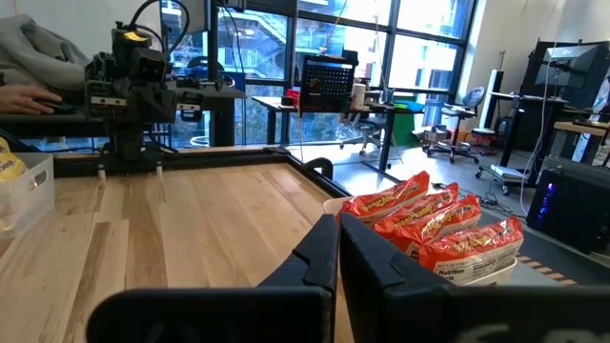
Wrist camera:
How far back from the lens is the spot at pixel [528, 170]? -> 3.21 m.
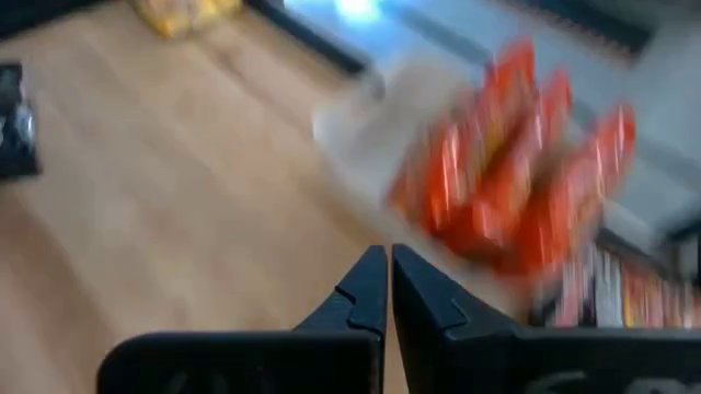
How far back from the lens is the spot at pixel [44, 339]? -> 0.25 m.
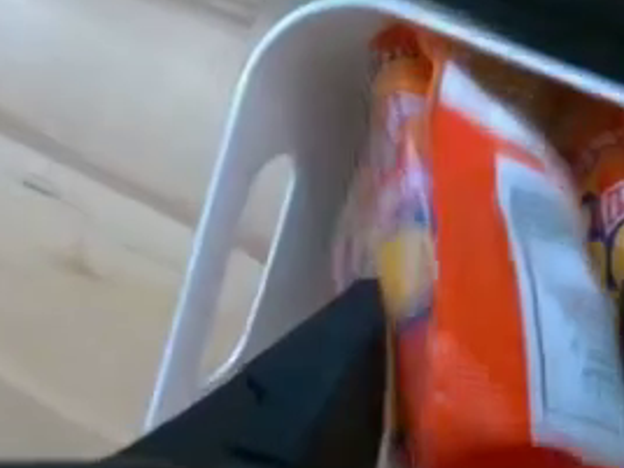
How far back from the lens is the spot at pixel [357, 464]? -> 0.08 m.
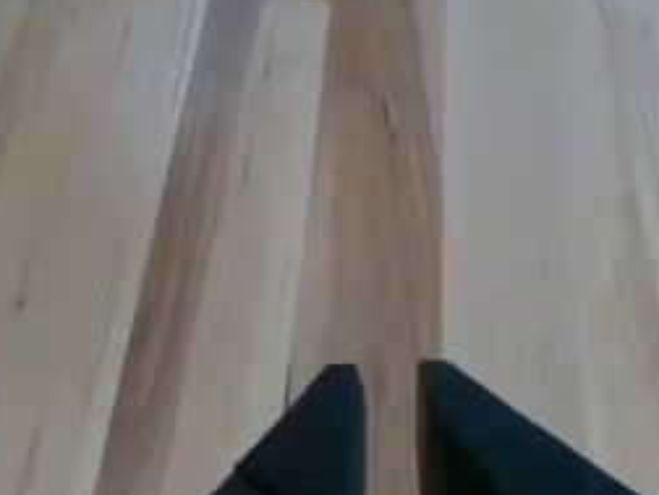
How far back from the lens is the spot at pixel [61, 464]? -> 0.21 m.
